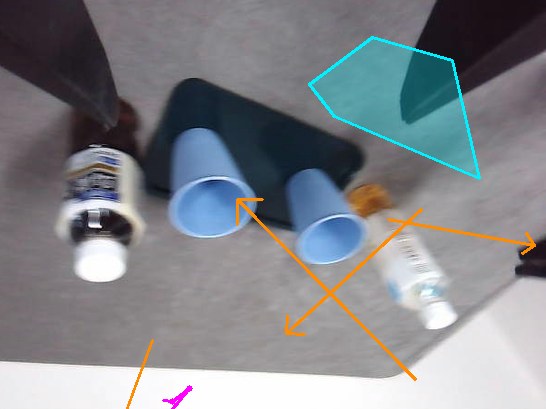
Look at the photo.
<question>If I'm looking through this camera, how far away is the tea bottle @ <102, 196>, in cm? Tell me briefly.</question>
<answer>Looks like 31.0 cm.</answer>
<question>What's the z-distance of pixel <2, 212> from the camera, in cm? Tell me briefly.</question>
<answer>Approximately 48.4 cm.</answer>
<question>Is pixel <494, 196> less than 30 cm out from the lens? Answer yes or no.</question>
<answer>no</answer>
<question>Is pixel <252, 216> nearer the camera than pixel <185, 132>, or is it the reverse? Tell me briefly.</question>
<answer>Going with pixel <185, 132>.</answer>
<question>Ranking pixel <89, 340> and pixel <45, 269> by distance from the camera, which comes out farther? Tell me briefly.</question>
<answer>Pixel <89, 340> is the more distant one.</answer>
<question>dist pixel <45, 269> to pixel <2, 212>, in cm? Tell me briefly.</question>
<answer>It's about 11.0 cm.</answer>
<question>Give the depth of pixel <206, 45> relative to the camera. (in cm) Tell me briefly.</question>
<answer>Pixel <206, 45> sits about 41.5 cm away.</answer>
